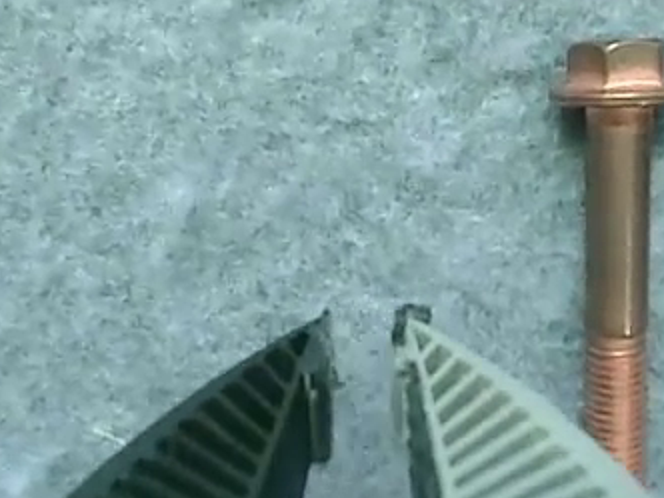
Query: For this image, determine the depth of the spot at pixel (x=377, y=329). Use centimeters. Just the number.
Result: 15.2
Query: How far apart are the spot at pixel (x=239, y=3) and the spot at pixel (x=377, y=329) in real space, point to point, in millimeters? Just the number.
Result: 59
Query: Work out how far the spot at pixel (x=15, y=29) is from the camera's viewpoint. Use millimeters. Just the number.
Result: 153
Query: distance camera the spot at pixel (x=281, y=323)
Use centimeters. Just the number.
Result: 15.4
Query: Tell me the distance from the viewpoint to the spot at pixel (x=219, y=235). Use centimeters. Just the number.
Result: 15.3
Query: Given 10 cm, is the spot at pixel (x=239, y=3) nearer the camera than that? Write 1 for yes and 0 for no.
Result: 0
